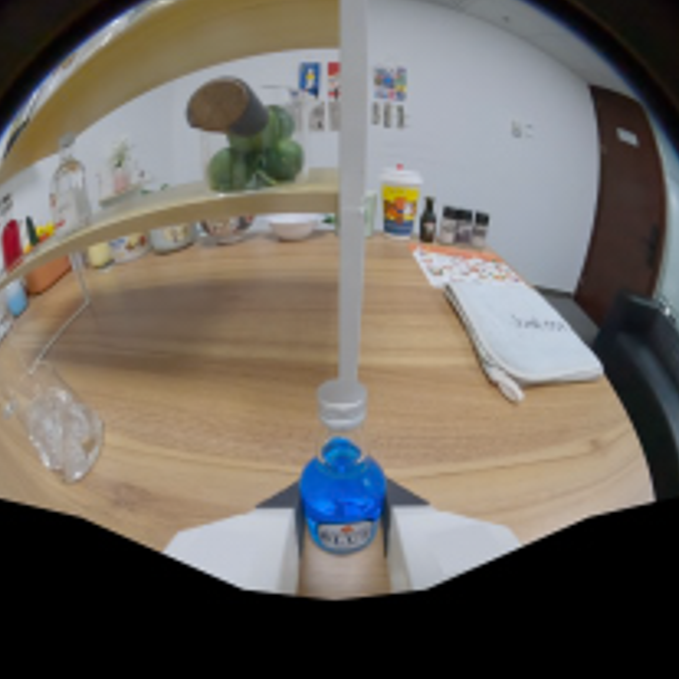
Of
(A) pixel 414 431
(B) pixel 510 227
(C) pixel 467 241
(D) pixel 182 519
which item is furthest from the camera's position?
(B) pixel 510 227

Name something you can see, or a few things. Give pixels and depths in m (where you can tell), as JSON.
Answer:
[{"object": "yellow-and-white tub", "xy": [401, 205], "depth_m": 0.509}, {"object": "white cloth", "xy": [526, 326], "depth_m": 0.287}, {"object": "wooden shelf", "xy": [182, 211], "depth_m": 0.118}, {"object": "white post", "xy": [352, 172], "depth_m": 0.106}, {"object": "dark chair", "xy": [657, 385]}, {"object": "clear glass", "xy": [57, 434]}]

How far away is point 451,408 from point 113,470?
28.2 centimetres

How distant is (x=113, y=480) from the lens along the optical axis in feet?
0.48

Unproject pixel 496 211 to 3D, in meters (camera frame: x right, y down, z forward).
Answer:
(1.181, -0.962, 1.754)

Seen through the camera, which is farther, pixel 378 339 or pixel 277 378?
pixel 378 339

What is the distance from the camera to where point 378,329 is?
1.007 ft

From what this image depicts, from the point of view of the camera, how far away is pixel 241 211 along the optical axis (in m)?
0.12

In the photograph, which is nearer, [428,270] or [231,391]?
[231,391]

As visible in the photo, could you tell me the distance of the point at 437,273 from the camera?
0.43m

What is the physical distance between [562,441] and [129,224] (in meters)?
0.35

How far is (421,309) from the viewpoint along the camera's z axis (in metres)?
0.34

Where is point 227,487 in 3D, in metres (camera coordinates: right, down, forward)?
(-0.073, 0.098, 0.161)

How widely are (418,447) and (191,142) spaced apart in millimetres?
2227

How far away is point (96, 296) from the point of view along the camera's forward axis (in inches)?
15.29

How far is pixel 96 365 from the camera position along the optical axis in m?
0.24

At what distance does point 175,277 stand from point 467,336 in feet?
1.49

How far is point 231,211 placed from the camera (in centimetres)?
12.1
